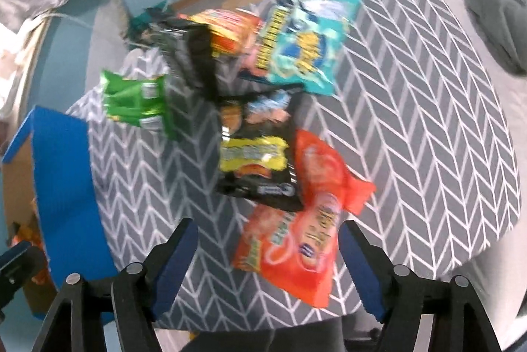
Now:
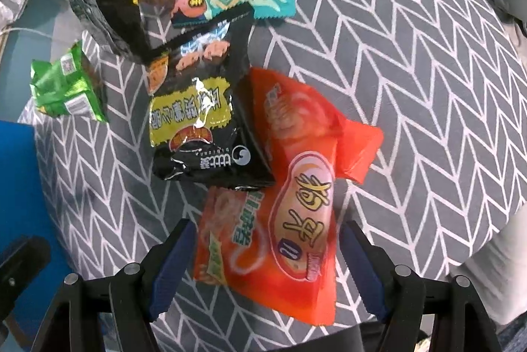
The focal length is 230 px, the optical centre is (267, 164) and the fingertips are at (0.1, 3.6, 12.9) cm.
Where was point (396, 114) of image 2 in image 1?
[390, 171]
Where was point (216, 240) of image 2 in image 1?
[257, 239]
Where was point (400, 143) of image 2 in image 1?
[389, 191]
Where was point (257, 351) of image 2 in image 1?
[266, 328]
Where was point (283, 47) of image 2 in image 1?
[320, 113]
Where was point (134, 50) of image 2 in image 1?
[209, 94]
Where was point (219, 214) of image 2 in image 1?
[262, 223]
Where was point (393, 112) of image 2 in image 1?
[388, 170]
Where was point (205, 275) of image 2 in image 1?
[244, 264]
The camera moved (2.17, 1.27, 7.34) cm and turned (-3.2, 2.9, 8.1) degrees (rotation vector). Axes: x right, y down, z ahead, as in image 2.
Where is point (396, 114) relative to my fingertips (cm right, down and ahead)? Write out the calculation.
Same point in image 1: (390, 171)
Lens distortion: too large to triangulate
Depth by eye ≈ 13.5 cm
Right of the camera ≈ 8.7 cm
Down from the camera ≈ -3.3 cm
Offset = (right, down, depth) − fingertips = (8.7, -3.3, 13.5) − (0.1, 3.6, 12.9) = (8.6, -6.9, 0.6) cm
If I closed now, would that point be between the fingertips? no
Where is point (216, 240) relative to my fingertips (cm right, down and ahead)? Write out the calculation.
Same point in image 1: (257, 239)
Lens distortion: too large to triangulate
Depth by eye ≈ 13.6 cm
Right of the camera ≈ -3.2 cm
Down from the camera ≈ 4.7 cm
Offset = (right, down, depth) − fingertips = (-3.2, 4.7, 13.6) − (0.1, 3.6, 12.9) = (-3.3, 1.1, 0.7) cm
If I closed now, would that point be between the fingertips? maybe
